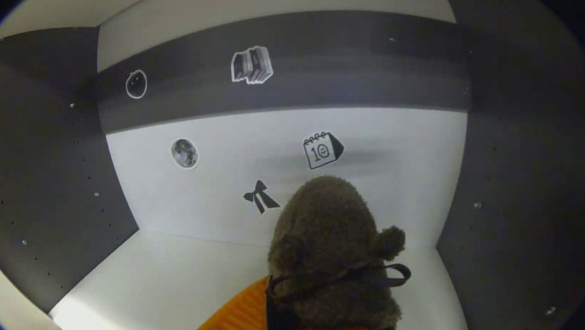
> What's the camera depth reading for the spot at [445, 82]?
0.187 m
> What's the camera depth reading for the spot at [399, 178]?
0.236 m
> What's the camera depth reading for the spot at [451, 204]?
0.232 m
> What's the camera depth reading for the spot at [202, 120]?
0.248 m
> What's the camera depth reading for the spot at [412, 74]?
0.193 m
> What's the camera depth reading for the spot at [394, 110]?
0.211 m
> Distance of the spot at [379, 20] from the lens?
0.177 m
> Give an estimate of the distance between the spot at [394, 110] and the spot at [399, 178].
0.085 m
